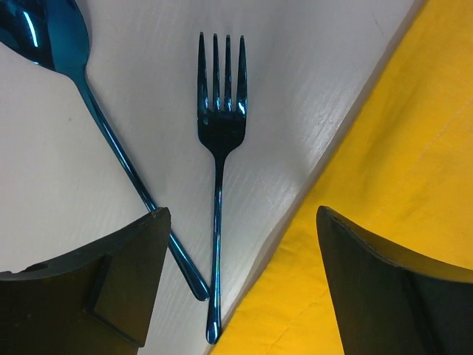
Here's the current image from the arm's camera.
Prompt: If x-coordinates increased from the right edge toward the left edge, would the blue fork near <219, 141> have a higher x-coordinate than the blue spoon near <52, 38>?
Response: No.

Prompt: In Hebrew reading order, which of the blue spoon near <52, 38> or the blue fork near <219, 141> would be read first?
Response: The blue fork.

